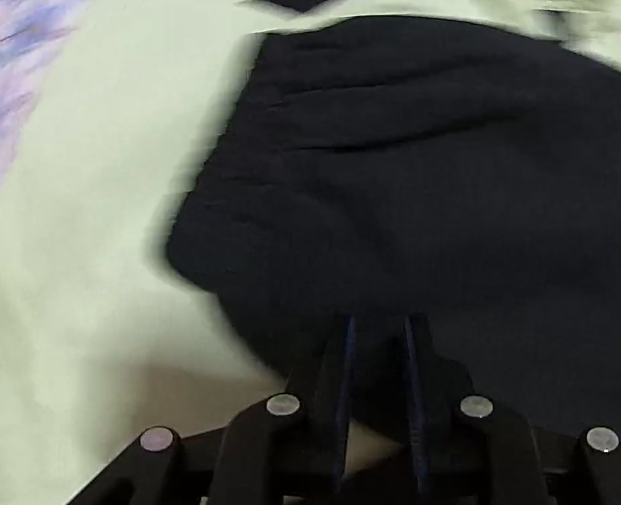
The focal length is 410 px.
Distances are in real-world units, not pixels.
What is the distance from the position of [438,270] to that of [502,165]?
0.044 meters

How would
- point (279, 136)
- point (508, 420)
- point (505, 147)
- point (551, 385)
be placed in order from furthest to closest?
1. point (279, 136)
2. point (505, 147)
3. point (551, 385)
4. point (508, 420)

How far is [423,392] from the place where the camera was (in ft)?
0.254

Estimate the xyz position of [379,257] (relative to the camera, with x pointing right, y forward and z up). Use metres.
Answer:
(0.021, 0.125, -0.002)

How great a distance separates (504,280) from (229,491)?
97 millimetres

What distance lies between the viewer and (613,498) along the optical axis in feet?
0.140

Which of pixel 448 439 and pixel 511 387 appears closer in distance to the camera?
pixel 448 439

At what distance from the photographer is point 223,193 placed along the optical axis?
152 millimetres

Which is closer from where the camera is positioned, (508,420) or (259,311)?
(508,420)

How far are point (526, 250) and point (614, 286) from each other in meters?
0.034

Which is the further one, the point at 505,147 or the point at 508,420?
the point at 505,147

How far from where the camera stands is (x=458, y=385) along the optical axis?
7.9 cm

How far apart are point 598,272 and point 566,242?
1.5 cm

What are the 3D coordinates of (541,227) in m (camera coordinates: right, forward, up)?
(0.072, 0.114, 0.007)

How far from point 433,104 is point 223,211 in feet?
0.282

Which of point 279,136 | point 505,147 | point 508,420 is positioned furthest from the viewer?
point 279,136

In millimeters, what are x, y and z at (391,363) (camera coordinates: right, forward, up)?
(22, 110, -31)

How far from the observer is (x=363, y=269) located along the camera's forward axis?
12.5 cm

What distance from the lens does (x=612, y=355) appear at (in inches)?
3.90

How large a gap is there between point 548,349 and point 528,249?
0.032 m

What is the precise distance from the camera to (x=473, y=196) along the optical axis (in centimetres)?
12.4

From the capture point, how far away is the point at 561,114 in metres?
0.123

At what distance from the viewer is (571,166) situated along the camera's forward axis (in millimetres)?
119
